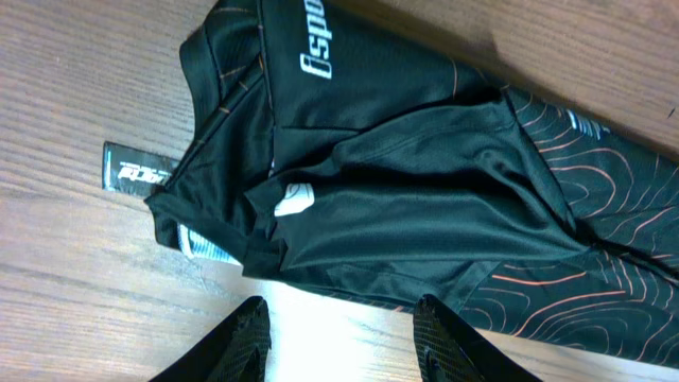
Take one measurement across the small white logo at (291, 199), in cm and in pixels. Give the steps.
Real span ≈ 1.9 cm
Endpoints: (280, 202), (314, 195)
Apparent span = √((314 − 280)² + (202 − 195)²) = 35 px
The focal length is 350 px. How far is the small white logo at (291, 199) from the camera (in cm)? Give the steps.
Depth = focal length × real span ÷ apparent span = 350 × 1.9 ÷ 35 = 19.0 cm
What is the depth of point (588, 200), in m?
0.212
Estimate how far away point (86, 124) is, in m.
0.187
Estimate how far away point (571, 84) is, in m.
0.194
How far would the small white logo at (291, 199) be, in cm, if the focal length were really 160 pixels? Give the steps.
Depth = focal length × real span ÷ apparent span = 160 × 1.9 ÷ 35 = 8.7 cm
